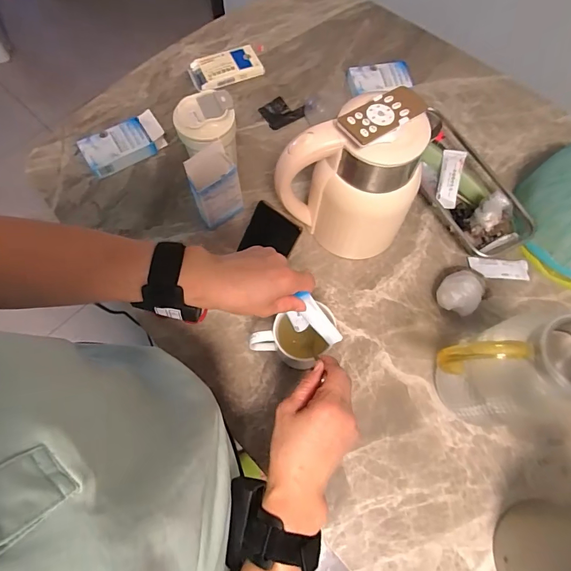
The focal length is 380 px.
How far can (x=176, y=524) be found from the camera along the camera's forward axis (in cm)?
22.3

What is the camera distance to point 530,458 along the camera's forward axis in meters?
0.521

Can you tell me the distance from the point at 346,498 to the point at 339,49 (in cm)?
84.1

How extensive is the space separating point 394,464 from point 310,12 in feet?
3.008

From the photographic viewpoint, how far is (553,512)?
43.8 centimetres

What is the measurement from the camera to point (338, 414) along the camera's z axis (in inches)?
12.98

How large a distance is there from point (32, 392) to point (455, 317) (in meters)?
0.563

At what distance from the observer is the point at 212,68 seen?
75.1cm

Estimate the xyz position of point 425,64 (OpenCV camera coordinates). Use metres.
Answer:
(0.287, -0.451, 0.780)

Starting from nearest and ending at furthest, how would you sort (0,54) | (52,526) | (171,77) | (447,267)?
(52,526) < (447,267) < (171,77) < (0,54)

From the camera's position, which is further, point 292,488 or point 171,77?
point 171,77

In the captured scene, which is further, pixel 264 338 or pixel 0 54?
pixel 0 54

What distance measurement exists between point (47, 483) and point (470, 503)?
0.521 m

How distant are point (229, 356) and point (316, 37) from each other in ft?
2.293

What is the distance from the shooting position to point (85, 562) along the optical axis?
16.3cm

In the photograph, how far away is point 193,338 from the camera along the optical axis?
579 millimetres

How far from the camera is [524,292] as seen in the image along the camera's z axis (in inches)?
24.10

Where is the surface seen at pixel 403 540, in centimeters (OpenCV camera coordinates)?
(15.1, 32.6, 48.7)

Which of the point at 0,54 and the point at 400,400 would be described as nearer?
the point at 400,400

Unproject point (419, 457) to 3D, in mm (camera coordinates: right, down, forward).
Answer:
(184, 236, 523)

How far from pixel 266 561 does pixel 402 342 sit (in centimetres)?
36.6

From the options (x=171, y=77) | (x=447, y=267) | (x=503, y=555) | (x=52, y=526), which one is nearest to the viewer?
(x=52, y=526)

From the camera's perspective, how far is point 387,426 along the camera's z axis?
1.759 ft
